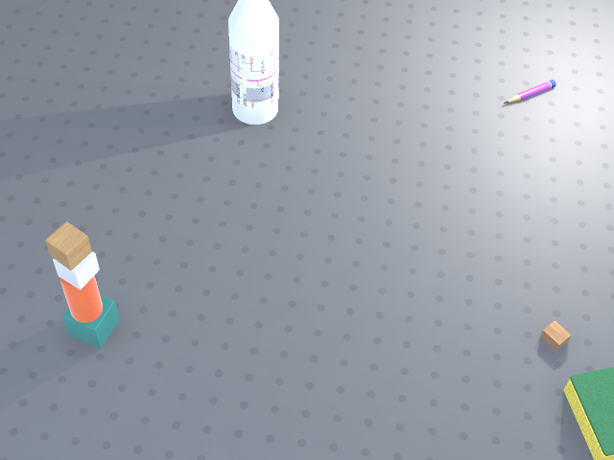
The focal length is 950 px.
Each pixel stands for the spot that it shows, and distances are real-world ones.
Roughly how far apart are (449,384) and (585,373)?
6.93 inches

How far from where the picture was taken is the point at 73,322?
4.143ft

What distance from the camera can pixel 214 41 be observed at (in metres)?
1.660

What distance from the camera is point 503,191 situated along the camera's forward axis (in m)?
1.480

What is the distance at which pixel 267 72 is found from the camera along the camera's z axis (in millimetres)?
1460

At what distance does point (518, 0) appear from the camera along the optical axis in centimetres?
174.6

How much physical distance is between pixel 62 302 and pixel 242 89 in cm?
43.3

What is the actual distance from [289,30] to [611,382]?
0.824m

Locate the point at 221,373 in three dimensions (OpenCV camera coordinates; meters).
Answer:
(-0.116, 0.193, 1.278)

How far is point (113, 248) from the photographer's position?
139.3cm

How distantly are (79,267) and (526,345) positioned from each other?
614mm

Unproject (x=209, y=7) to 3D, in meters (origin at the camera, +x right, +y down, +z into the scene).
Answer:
(-0.176, -0.403, 1.713)

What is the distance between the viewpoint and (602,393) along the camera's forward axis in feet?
4.050

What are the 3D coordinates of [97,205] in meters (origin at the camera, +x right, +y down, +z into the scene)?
(-0.320, -0.037, 1.439)

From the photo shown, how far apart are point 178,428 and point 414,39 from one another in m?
0.824

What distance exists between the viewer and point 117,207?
4.719ft

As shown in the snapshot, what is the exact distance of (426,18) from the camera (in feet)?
5.610

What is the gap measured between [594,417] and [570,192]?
402 millimetres
